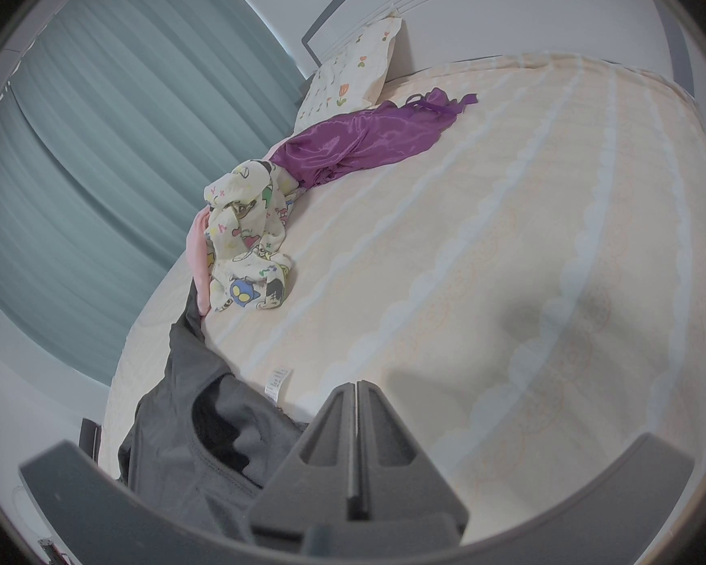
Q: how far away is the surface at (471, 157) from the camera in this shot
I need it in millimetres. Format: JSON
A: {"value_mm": 181}
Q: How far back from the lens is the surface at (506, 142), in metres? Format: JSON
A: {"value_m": 0.166}
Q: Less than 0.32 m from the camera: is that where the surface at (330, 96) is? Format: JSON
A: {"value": false}
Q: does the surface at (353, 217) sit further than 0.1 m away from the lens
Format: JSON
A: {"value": true}
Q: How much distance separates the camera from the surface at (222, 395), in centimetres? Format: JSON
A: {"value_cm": 15.4}
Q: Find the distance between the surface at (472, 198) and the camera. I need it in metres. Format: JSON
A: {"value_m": 0.154}
